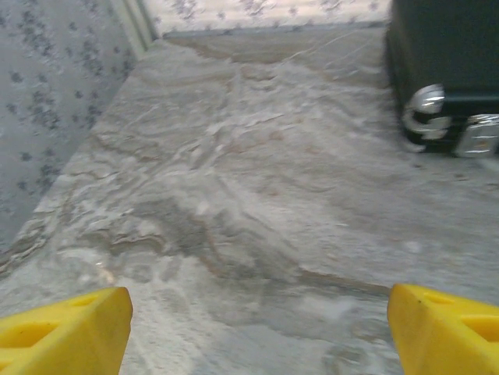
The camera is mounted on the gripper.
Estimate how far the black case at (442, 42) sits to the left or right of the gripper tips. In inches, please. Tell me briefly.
Looks like 6.5 inches right.
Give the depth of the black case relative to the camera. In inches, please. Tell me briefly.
Approximately 10.6 inches.
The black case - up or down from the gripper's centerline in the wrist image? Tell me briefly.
Looks like up.
